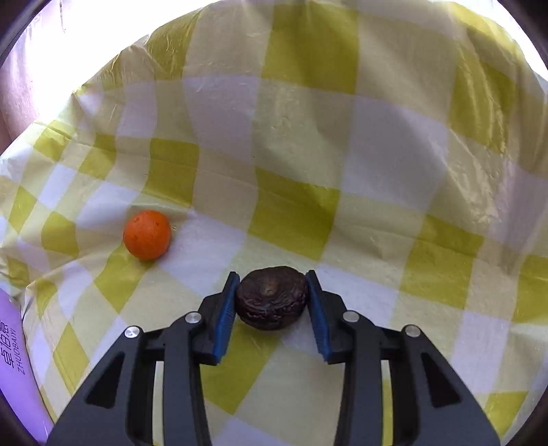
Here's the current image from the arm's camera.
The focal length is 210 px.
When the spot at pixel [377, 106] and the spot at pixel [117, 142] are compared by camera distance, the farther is the spot at pixel [117, 142].
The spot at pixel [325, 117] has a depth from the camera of 10 centimeters.
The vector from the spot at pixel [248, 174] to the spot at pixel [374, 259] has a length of 10 centimeters.
